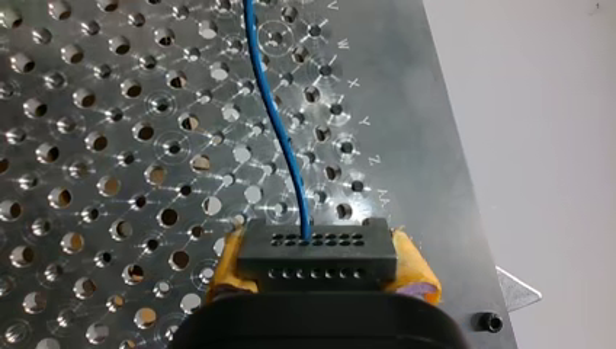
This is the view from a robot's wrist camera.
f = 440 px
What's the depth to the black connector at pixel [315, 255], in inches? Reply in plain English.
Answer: It's 4.3 in away.
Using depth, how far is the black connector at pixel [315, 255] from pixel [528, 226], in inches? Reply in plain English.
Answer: 7.7 in
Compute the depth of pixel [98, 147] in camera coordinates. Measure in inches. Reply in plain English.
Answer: About 7.6 in from the camera.
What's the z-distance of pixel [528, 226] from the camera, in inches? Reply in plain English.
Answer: I'd say 10.2 in.
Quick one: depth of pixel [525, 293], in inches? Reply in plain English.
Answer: Somewhere near 9.9 in.
